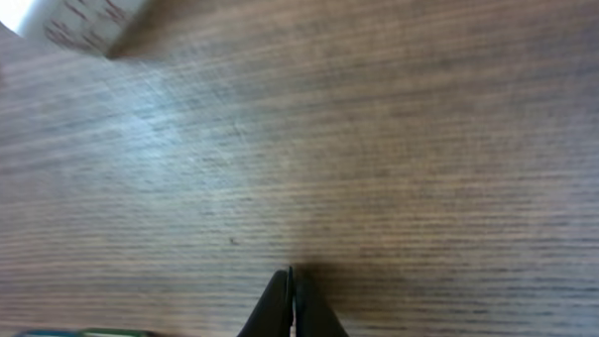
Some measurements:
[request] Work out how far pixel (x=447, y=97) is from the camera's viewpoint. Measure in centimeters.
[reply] 8.6 centimeters, roughly.
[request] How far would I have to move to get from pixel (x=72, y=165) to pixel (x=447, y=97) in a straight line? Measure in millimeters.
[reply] Just about 129 millimeters.
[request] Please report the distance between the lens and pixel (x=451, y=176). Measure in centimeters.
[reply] About 8.7 centimeters from the camera.
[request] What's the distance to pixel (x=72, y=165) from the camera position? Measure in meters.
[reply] About 0.117 meters from the camera.
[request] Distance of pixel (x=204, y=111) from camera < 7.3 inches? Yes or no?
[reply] yes
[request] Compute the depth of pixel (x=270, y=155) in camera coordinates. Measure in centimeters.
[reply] Its depth is about 9.9 centimeters.
